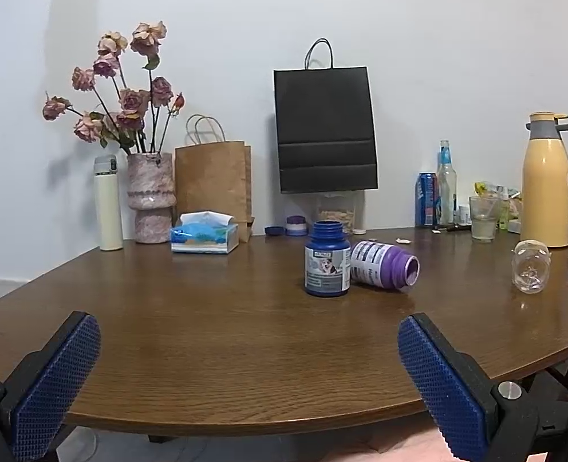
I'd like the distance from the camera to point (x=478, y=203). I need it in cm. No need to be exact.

I'd say 76cm.

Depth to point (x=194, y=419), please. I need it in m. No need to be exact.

I'd estimate 0.22m.

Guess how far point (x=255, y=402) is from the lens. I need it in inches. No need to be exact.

It's about 10in away.

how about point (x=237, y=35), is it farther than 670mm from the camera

yes

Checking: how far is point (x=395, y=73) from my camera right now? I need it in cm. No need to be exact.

Estimated at 96cm.

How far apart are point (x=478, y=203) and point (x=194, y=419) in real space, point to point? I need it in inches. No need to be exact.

~31in

